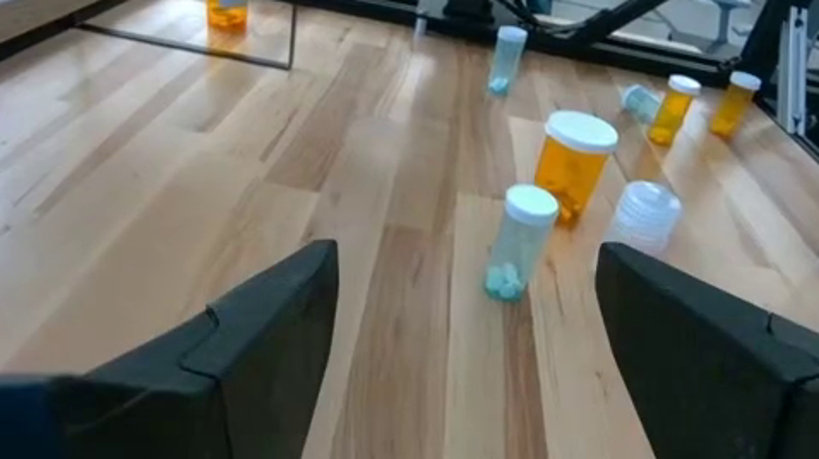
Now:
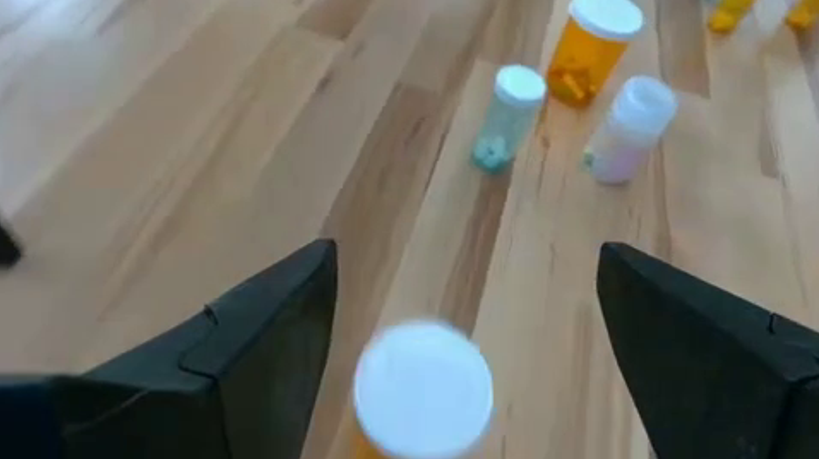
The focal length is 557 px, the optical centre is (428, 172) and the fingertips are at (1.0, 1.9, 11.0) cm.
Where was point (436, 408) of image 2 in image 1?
out of view
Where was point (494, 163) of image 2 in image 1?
[511, 292]
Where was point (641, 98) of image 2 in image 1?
[647, 200]
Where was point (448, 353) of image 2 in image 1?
out of view
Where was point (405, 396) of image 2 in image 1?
out of view
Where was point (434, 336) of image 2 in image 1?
out of view
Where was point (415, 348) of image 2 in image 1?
out of view
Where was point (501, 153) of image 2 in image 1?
[515, 280]
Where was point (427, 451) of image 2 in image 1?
out of view
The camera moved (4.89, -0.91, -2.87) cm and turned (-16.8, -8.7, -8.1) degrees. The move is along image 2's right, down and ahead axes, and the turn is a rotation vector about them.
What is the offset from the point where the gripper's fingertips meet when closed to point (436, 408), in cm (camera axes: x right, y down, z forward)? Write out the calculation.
Match in image 1: out of view, so can't triangulate
Estimated depth ≈ 17.3 cm
Right of the camera = (x - centre x) * depth / focal length = (436 - 428) * 17.3 / 557 = 0.2 cm
Down from the camera = (y - centre y) * depth / focal length = (408 - 172) * 17.3 / 557 = 7.3 cm
From the fingertips = (right, down, depth) - fingertips = (0.2, 7.3, 17.3) - (1.0, 1.9, 11.0) = (-0.8, 5.4, 6.3) cm
Would closing now pinch that exact spot? no
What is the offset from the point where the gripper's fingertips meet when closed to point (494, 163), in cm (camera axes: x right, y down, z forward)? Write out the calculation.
Match in image 1: (511, 292)
Lens distortion: small
Without the rotation = (511, 292) rotated by (16.8, 8.7, 8.1) degrees = (591, 145)
Parallax in x = 591 - 494 = 97 px
Pixels from centre = 591 - 428 = 163 px
Depth = (focal length * move right - pixels from centre * move ahead) / parallax = (557 * 4.89 - 163 * (-2.87)) / 97 = (2723.73 - (-467.81)) / 97 = 3191.54 / 97 = 32.9 cm
Right of the camera = (x - centre x) * depth / focal length = (494 - 428) * 32.9 / 557 = 3.9 cm
Down from the camera = (y - centre y) * depth / focal length = (163 - 172) * 32.9 / 557 = -0.5 cm
From the fingertips = (right, down, depth) - fingertips = (3.9, -0.5, 32.9) - (1.0, 1.9, 11.0) = (2.9, -2.4, 21.9) cm
Would closing now pinch that exact spot? no
